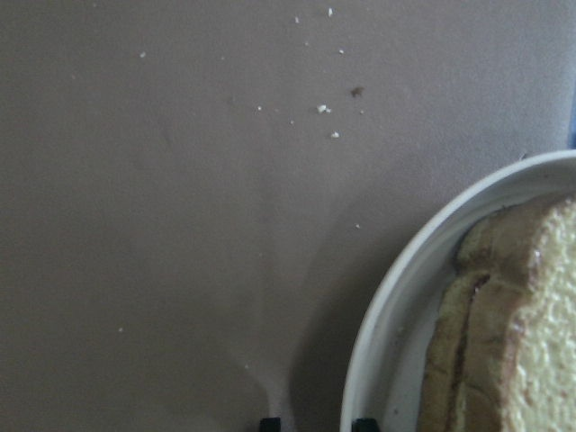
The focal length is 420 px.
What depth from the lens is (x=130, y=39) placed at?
5.68 inches

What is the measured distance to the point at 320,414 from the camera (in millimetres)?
161

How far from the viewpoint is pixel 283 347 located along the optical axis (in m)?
0.157

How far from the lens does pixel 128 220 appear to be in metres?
0.144

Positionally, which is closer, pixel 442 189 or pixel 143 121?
pixel 143 121

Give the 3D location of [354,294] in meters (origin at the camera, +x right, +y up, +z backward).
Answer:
(0.026, -0.030, -0.164)

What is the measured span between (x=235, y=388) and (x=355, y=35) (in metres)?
0.142

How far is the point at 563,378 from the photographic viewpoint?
0.392 feet

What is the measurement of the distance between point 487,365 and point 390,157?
83 mm

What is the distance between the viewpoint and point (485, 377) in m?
0.122

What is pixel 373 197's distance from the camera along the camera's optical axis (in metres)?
0.166

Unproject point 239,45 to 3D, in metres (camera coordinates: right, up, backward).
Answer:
(-0.018, 0.063, -0.153)

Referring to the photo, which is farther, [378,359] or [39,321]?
[378,359]

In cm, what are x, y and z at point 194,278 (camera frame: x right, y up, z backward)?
(-3.3, -2.1, -15.0)

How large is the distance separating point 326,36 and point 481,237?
0.312 feet

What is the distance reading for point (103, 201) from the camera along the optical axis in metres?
0.142

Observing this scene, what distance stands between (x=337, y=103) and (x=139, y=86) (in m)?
0.073

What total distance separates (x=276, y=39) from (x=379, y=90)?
4.5 cm

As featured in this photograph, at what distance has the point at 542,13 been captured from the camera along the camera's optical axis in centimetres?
18.5

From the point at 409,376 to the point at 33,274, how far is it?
5.48 inches

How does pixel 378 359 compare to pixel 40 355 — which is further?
pixel 378 359
